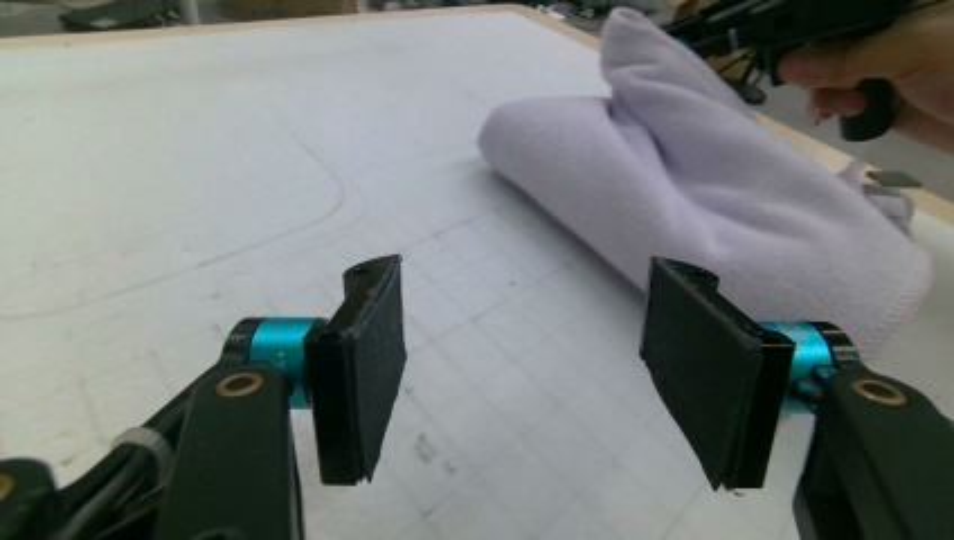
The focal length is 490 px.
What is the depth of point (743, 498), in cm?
15.6
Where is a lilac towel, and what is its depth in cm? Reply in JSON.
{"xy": [651, 165], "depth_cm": 22.6}
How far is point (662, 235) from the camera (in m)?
0.20
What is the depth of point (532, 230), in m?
0.24
